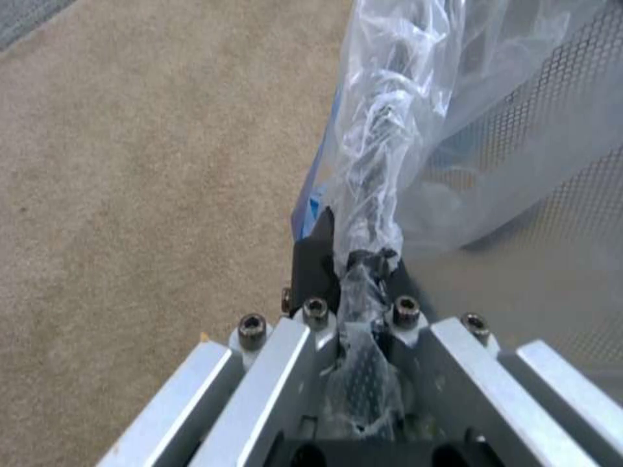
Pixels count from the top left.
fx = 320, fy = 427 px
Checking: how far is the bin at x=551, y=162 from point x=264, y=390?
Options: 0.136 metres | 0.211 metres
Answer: 0.211 metres
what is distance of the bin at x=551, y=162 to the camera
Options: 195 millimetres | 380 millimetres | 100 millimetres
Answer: 195 millimetres
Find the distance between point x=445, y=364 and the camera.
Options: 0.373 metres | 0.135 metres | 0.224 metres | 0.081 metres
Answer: 0.081 metres
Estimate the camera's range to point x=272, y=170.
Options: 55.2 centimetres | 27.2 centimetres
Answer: 55.2 centimetres
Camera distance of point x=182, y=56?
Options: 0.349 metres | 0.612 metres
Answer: 0.612 metres
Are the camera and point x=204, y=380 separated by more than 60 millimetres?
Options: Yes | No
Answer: Yes
